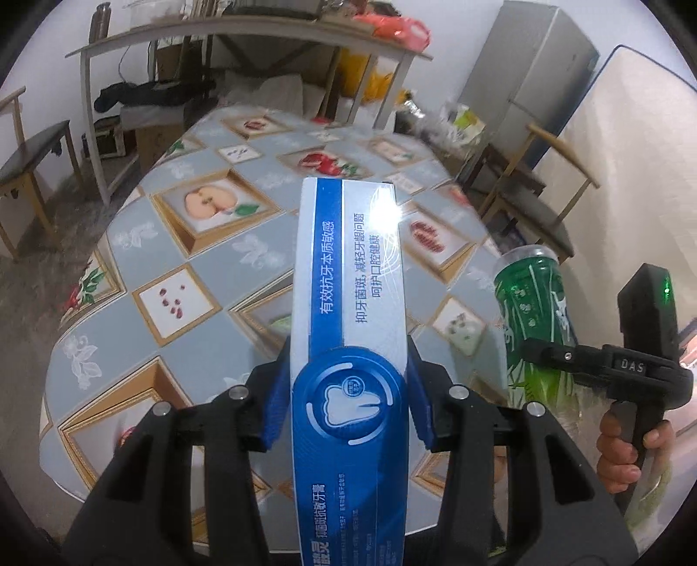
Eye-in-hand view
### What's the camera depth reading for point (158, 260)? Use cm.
22.0 centimetres

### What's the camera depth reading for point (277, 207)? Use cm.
32.2 centimetres

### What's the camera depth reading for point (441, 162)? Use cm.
134.9 centimetres

